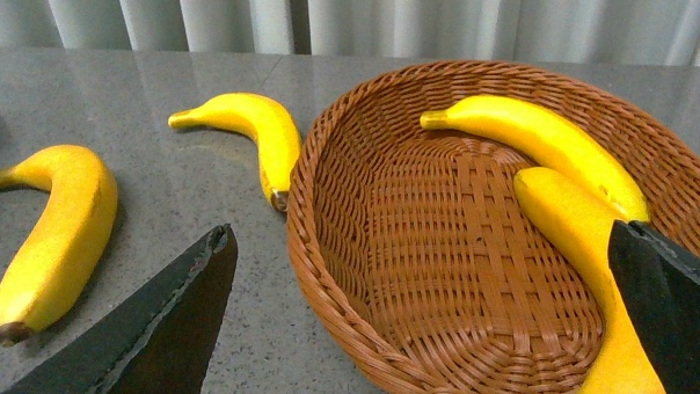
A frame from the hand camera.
[request] Is the right half of the image free of the thick banana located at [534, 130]?
[reply] no
[request] Dragging the thick banana to the left in the image: toward the centre or away from the centre?
[reply] toward the centre
